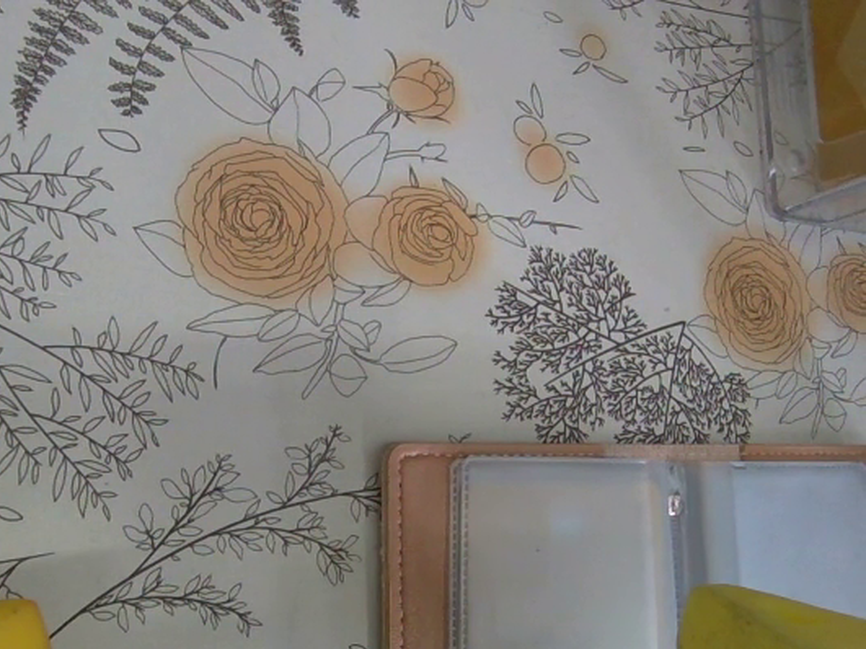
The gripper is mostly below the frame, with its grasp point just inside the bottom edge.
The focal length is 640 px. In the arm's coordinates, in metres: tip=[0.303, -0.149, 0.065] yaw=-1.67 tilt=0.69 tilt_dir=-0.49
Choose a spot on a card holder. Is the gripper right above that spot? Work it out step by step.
Card holder: pixel (542, 563)
Where the gripper would land: (294, 585)
Offset right in the picture ≈ 0.062 m
Offset up in the picture ≈ 0.002 m
Picture right, in the arm's axes = (cos(yaw), sin(yaw)) = (cos(-1.67), sin(-1.67)) = (-0.099, -0.995)
Picture up, in the arm's axes = (-sin(yaw), cos(yaw)) = (0.995, -0.099)
Move = offset right · picture right + offset up · picture up = 0.062 · (-0.099, -0.995) + 0.002 · (0.995, -0.099) = (-0.004, -0.062) m
Target = tip + move = (0.303, -0.149) + (-0.004, -0.062) = (0.299, -0.211) m
Length of the move = √((-0.004)² + (-0.062)²) = 0.062 m
Lined up (within 0.02 m)? 0.062 ≥ 0.02, so no
